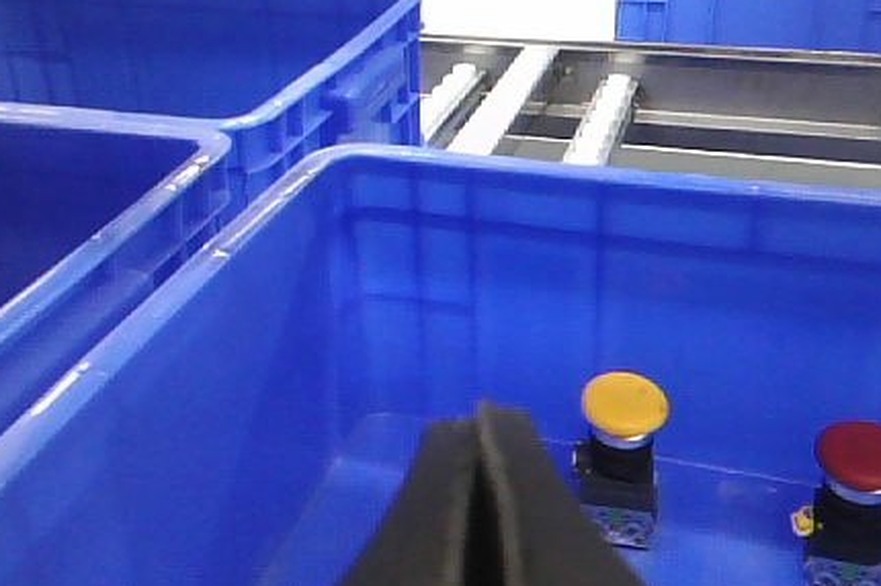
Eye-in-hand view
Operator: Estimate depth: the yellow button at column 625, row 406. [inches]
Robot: Roughly 17.0 inches
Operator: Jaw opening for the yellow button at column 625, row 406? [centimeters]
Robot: Roughly 3.7 centimeters
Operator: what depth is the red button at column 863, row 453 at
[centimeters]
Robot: Roughly 40.3 centimeters
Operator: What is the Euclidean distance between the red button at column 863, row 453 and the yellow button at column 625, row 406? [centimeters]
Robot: Roughly 9.6 centimeters
